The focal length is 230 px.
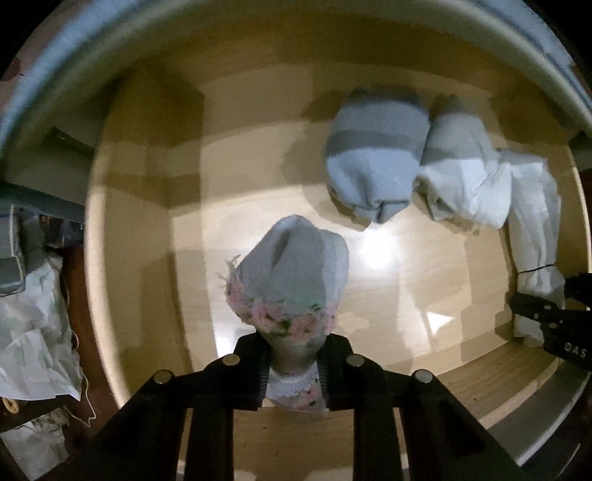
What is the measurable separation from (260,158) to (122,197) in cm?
9.5

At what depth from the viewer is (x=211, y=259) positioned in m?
0.15

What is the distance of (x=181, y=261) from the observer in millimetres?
146

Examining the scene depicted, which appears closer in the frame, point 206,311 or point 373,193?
point 373,193

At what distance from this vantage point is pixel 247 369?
0.241ft

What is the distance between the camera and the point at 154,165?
0.397 ft

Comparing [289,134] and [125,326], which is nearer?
[125,326]

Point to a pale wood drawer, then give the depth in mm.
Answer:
[147, 229], 115 mm

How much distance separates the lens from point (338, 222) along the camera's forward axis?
144 mm

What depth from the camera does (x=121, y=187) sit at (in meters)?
0.09

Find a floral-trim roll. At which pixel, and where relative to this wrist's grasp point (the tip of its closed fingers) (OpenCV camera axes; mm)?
(296, 274), offset (1, -28, -56)

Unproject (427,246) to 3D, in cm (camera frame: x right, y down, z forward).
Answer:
(9.4, -0.6, 13.9)

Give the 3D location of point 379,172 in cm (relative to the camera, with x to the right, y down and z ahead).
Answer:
(4.2, -4.0, 10.0)

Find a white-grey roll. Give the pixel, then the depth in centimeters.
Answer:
(462, 174), 10.3 centimeters

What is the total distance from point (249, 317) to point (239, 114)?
0.16m

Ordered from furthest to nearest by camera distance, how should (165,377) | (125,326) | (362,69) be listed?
(362,69), (125,326), (165,377)

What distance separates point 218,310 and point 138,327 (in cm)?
5.9

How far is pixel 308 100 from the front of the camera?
14.9 centimetres

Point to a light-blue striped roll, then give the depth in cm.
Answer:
(373, 159), 10.0 cm

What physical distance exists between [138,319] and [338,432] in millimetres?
144

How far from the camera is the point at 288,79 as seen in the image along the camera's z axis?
0.15 meters
